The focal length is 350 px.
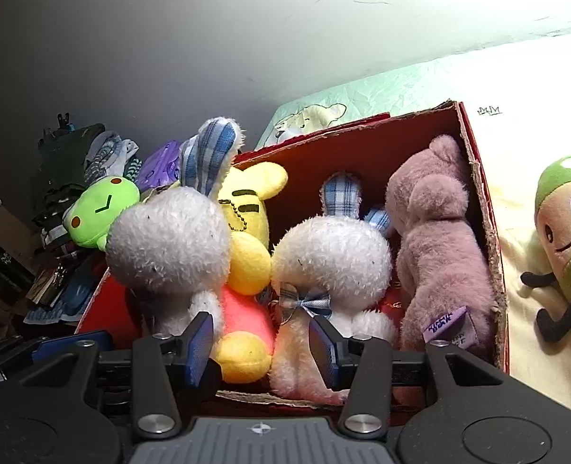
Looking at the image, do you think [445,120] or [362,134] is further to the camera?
[362,134]

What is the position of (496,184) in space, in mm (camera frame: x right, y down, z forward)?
(206, -46, 297)

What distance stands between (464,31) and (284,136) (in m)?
0.361

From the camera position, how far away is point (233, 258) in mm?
222

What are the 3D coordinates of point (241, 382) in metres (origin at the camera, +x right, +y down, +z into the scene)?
(-0.026, 0.091, 0.200)

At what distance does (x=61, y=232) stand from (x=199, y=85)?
0.444 meters

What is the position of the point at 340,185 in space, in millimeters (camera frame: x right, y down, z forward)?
(42, -35, 263)

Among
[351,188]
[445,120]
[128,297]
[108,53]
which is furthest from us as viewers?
[108,53]

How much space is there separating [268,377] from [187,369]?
14.3cm

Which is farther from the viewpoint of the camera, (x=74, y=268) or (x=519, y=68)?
(x=74, y=268)

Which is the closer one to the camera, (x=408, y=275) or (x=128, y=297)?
(x=408, y=275)

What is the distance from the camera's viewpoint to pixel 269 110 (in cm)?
69.6

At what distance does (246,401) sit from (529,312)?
0.680 feet

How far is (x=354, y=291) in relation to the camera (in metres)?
0.197

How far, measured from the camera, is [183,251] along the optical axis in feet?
0.565

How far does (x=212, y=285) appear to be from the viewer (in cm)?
18.7

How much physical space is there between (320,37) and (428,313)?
563mm

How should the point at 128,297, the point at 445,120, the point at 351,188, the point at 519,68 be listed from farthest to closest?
the point at 519,68
the point at 128,297
the point at 351,188
the point at 445,120

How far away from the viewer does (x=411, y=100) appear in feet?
1.516

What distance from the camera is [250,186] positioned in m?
0.256

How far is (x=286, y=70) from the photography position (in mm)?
617

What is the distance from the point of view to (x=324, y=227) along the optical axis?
20.9cm

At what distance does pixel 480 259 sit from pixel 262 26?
0.579 m
